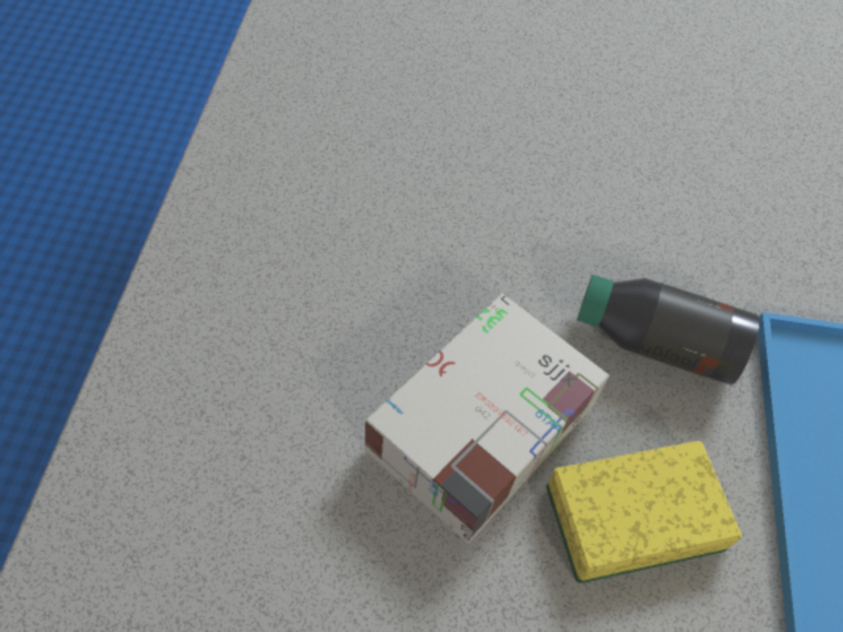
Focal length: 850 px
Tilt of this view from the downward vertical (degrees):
33
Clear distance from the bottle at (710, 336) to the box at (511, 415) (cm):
3
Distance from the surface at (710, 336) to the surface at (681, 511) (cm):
10
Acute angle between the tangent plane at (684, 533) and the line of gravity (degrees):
90
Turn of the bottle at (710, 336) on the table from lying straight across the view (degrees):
20
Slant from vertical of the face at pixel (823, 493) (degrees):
90
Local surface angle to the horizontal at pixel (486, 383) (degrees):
0
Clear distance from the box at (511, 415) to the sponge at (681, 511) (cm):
1
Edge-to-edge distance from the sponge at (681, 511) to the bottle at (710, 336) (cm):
5
